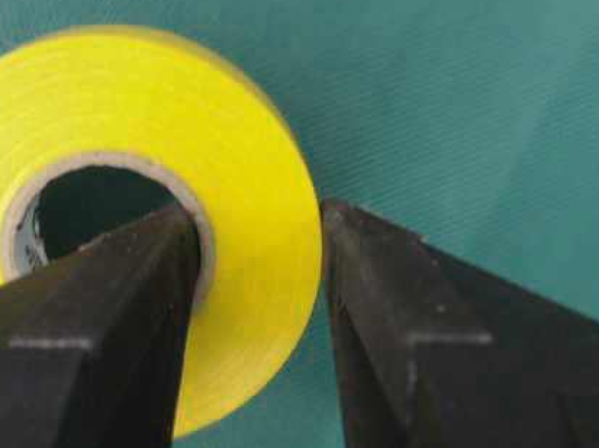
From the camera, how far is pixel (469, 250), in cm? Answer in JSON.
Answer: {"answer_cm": 21.1}
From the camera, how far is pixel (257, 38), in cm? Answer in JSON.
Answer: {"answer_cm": 19.7}
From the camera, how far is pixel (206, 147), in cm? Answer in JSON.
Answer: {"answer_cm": 15.6}
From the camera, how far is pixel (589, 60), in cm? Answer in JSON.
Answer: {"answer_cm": 21.5}
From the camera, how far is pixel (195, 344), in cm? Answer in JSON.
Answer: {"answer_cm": 16.2}
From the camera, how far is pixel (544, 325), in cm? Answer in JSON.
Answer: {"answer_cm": 9.3}
